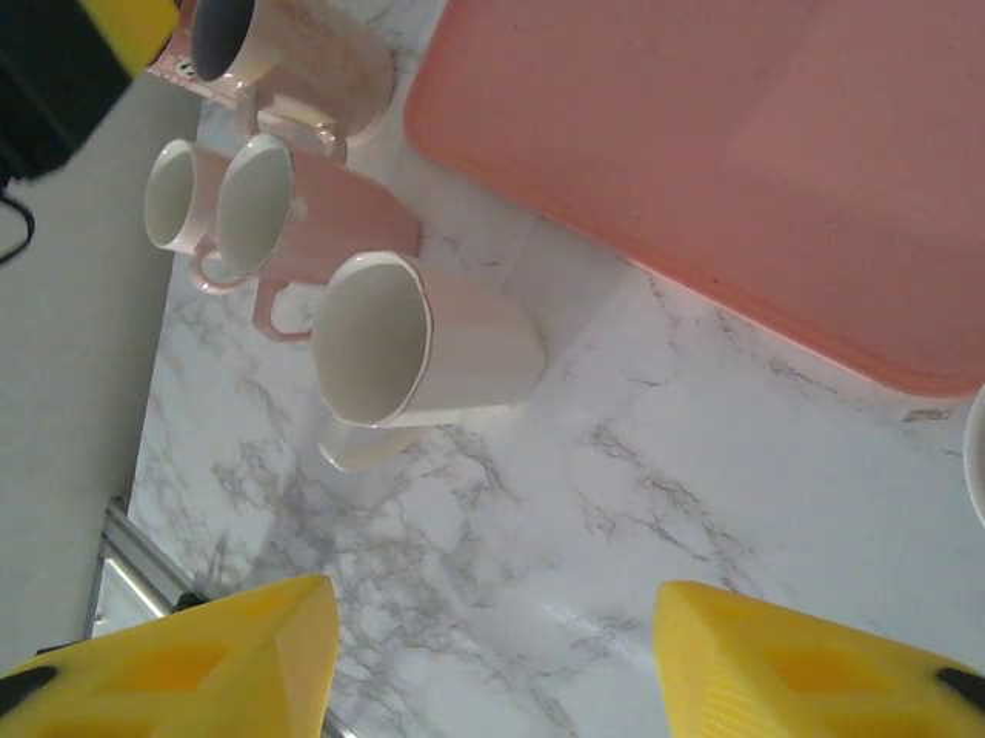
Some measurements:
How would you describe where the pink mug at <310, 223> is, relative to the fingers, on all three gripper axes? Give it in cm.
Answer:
left: 10.6, up: 0.7, forward: 27.5
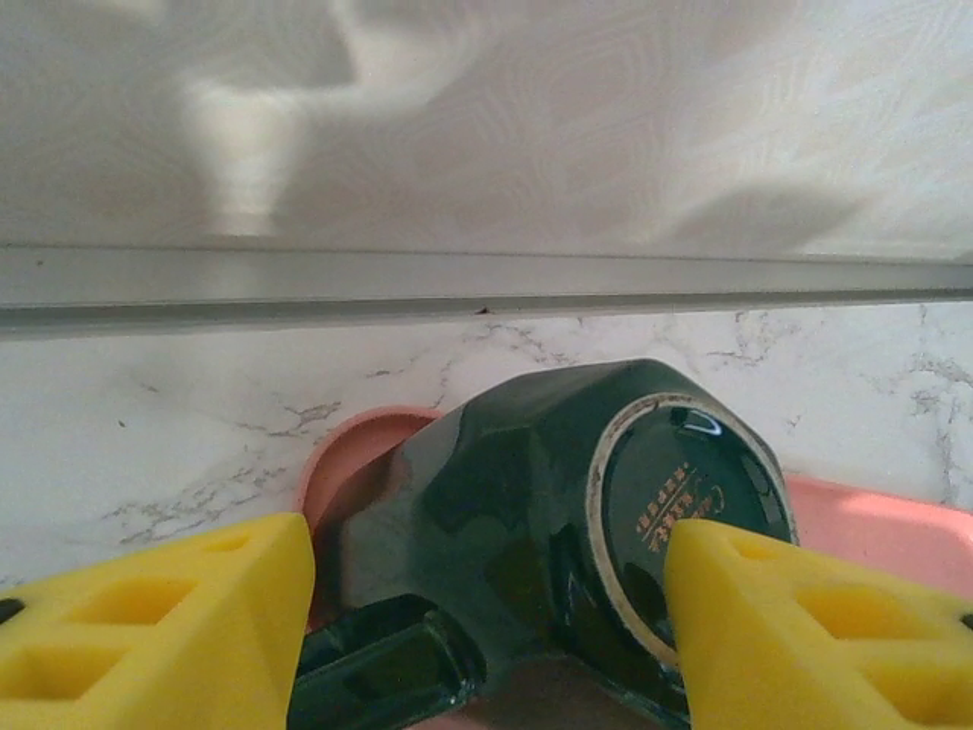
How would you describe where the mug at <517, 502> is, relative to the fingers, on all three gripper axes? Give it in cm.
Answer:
right: 0.4, up: 0.6, forward: 0.4
